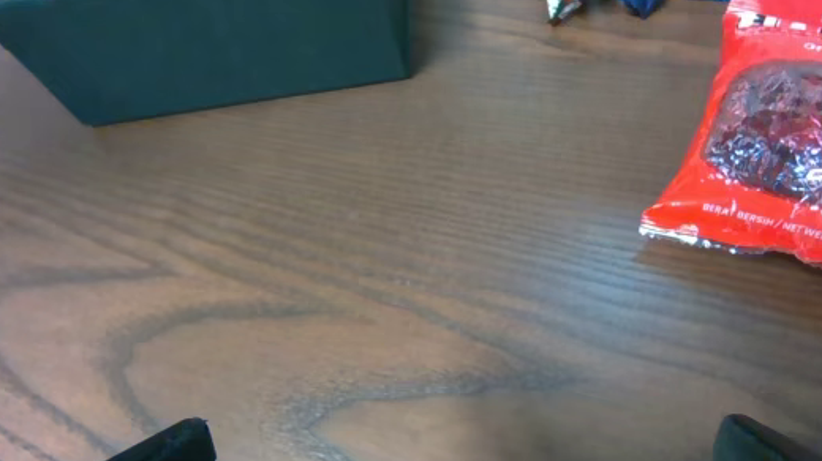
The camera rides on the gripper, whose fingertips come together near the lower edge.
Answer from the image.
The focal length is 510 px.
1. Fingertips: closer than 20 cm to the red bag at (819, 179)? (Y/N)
Y
